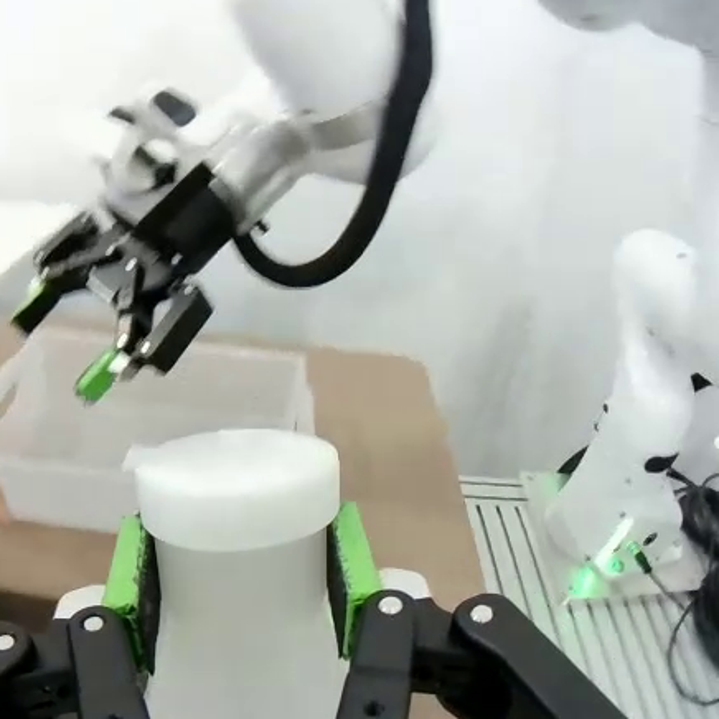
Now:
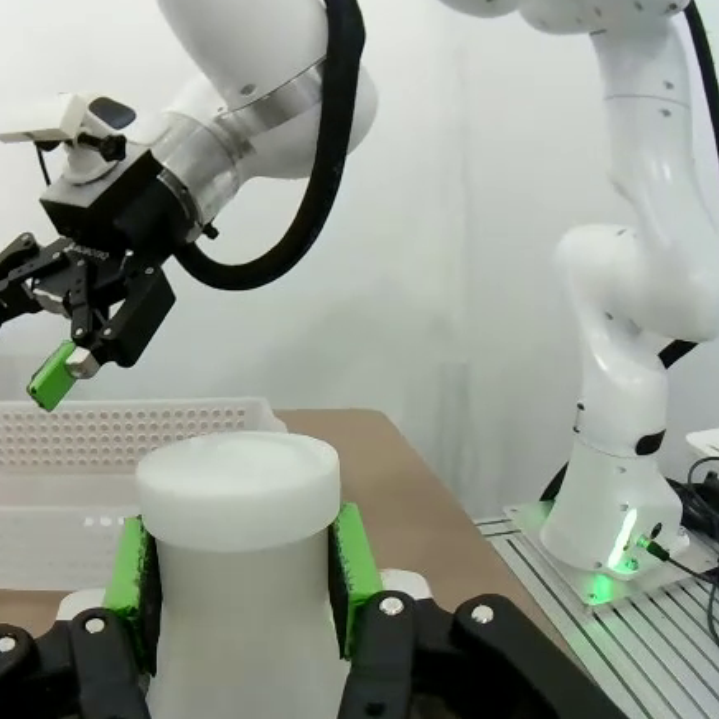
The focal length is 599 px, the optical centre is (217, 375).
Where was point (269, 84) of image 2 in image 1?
[327, 114]
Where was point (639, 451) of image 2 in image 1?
[647, 468]
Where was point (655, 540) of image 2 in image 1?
[645, 549]
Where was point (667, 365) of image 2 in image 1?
[697, 388]
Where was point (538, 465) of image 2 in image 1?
[583, 408]
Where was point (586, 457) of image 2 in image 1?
[598, 457]
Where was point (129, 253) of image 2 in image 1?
[178, 257]
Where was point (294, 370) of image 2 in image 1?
[361, 274]
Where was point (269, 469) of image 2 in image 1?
moved
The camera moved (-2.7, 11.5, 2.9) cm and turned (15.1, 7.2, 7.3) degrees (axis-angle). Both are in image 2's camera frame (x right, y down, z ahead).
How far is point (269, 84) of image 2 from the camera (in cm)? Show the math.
Same point in image 1: (327, 114)
Lens distortion: too large to triangulate
Estimated depth ≈ 34.6 cm
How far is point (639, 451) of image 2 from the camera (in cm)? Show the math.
Same point in image 1: (647, 468)
Lens distortion: too large to triangulate
Estimated depth ≈ 56.1 cm
